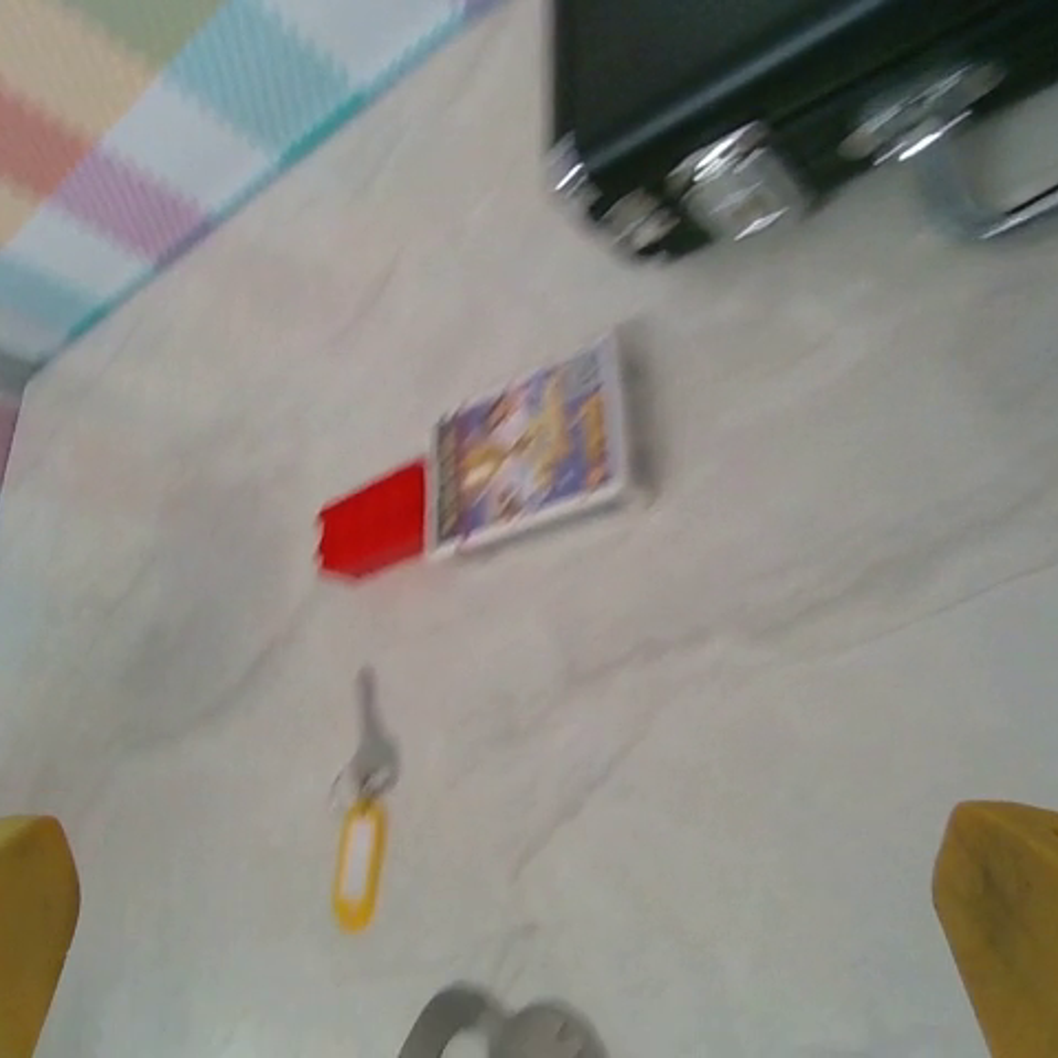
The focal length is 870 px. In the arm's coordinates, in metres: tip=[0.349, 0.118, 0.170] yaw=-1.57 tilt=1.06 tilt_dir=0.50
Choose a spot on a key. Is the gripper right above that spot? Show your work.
Key: at (366, 772)
Where the gripper would land: (942, 885)
Error right in the image ≈ -0.207 m
Error up in the image ≈ 0.047 m
Image right, in the arm's axes = (cos(yaw), sin(yaw)) = (cos(-1.57), sin(-1.57)) = (0.001, -1.000)
Image up, in the arm's axes = (-sin(yaw), cos(yaw)) = (1.000, 0.001)
Move = error right × image right + error up × image up = -0.207 × (0.001, -1.000) + 0.047 × (1.000, 0.001) = (0.047, 0.207) m
Goal = tip + move = (0.349, 0.118) + (0.047, 0.207) = (0.396, 0.325) m
Distance to move = √(0.047² + 0.207²) = 0.212 m
Lined up (within 0.02 m)? 0.212 ≥ 0.02, so no
